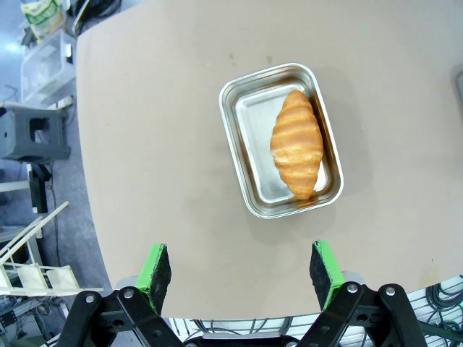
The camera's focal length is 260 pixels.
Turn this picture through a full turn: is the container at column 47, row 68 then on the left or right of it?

left

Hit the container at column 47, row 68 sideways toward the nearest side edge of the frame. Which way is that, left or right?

left

